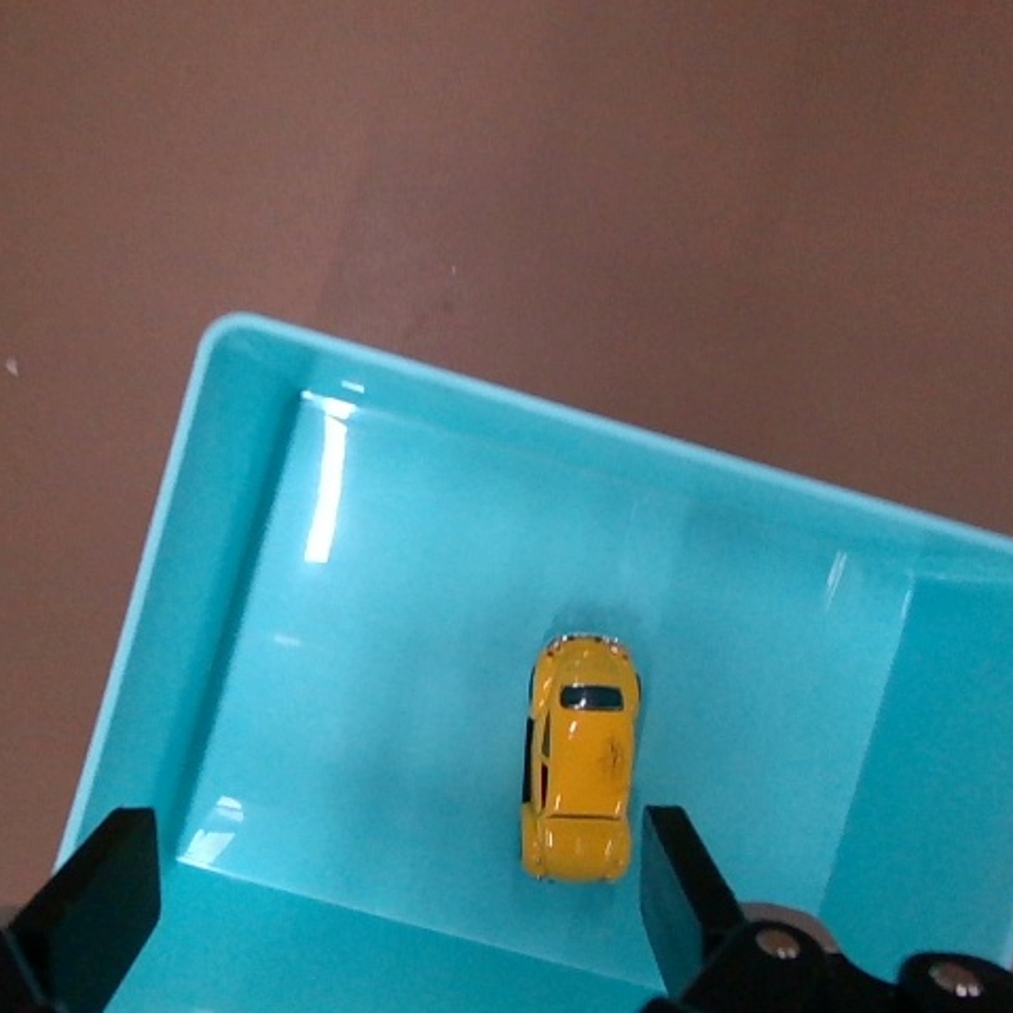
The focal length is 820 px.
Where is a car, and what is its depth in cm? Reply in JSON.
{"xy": [582, 760], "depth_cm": 32.0}
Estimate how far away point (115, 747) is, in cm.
27.0
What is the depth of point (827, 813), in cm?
36.9
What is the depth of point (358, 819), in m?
0.364
